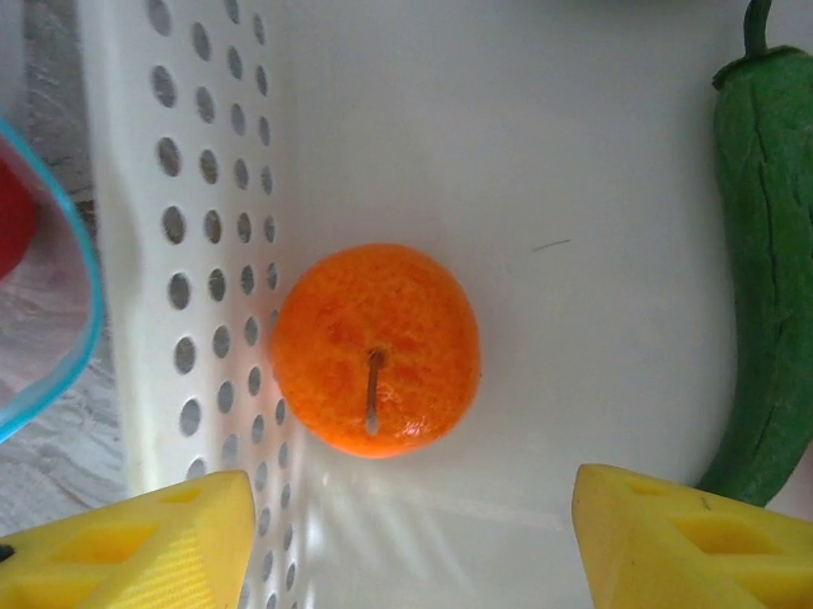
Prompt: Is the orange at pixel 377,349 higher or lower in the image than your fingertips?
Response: Higher

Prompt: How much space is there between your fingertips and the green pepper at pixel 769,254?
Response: 4 in

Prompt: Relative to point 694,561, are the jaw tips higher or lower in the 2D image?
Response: Higher

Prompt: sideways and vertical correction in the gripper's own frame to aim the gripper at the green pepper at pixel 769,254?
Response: Right: 4 in; up: 1 in

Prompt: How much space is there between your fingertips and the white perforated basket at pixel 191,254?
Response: 3 in

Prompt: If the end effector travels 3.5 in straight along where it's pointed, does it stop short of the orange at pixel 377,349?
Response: Nope

